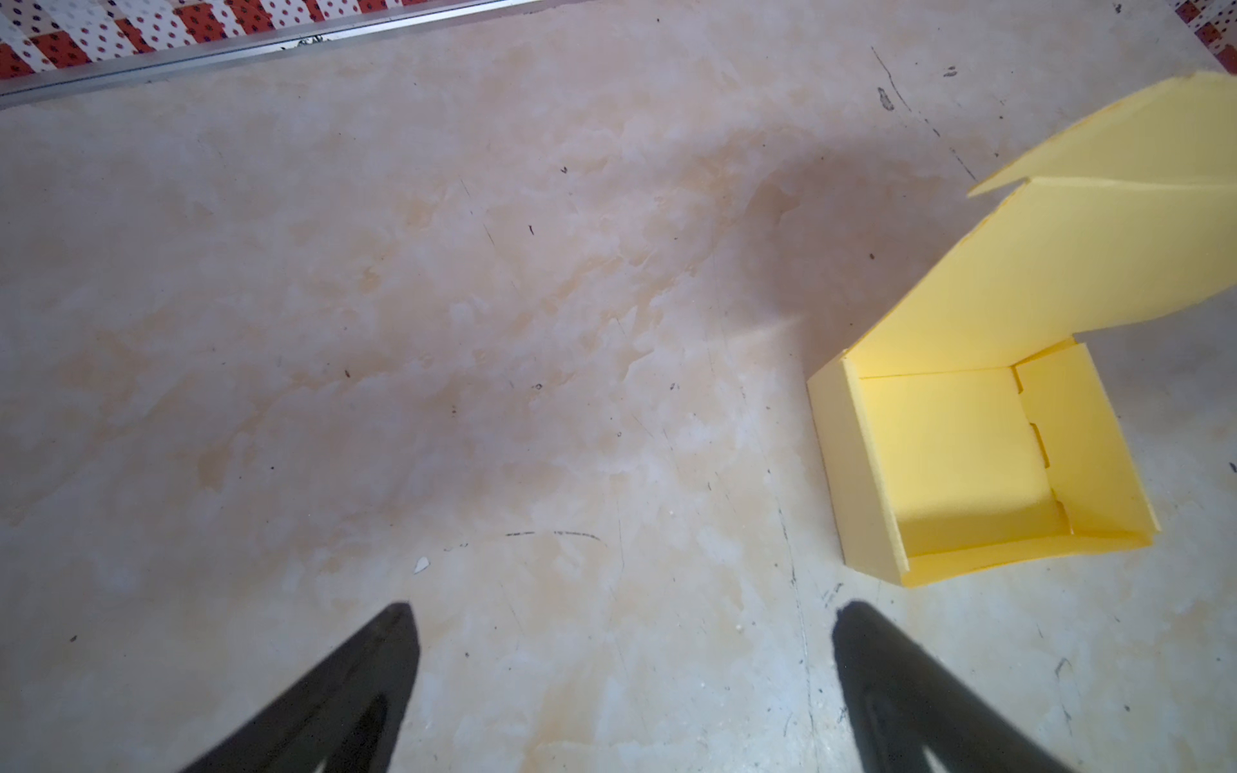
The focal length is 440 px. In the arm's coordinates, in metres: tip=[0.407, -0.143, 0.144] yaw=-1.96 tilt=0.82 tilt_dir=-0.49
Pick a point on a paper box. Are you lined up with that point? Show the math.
Paper box: at (981, 471)
Going straight down, the gripper lands at: (595, 587)
Gap right in the picture ≈ 0.234 m
Gap up in the picture ≈ 0.057 m
Picture right, in the arm's axes = (cos(yaw), sin(yaw)) = (cos(-1.96), sin(-1.96)) = (-0.379, -0.925)
Picture up, in the arm's axes = (-sin(yaw), cos(yaw)) = (0.925, -0.379)
Move = gap right * picture right + gap up * picture up = 0.234 * (-0.379, -0.925) + 0.057 * (0.925, -0.379) = (-0.036, -0.238) m
Target = tip + move = (0.407, -0.143) + (-0.036, -0.238) = (0.371, -0.381) m
Length of the move = sqrt((-0.036)^2 + (-0.238)^2) = 0.241 m
Lined up (within 0.02 m)? 0.241 >= 0.02, so no
